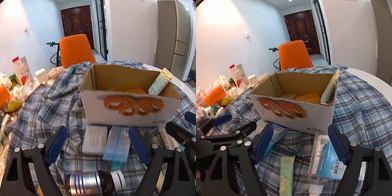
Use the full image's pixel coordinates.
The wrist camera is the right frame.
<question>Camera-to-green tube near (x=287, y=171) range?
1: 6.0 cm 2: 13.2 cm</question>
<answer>2</answer>
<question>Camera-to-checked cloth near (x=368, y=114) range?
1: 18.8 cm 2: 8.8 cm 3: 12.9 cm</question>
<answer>1</answer>
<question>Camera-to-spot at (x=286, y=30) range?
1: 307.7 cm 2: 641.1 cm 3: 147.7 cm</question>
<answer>1</answer>
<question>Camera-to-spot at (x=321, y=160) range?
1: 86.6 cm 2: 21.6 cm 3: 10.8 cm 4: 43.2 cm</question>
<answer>3</answer>
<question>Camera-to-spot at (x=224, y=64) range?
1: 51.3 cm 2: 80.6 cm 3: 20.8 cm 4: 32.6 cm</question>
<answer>2</answer>
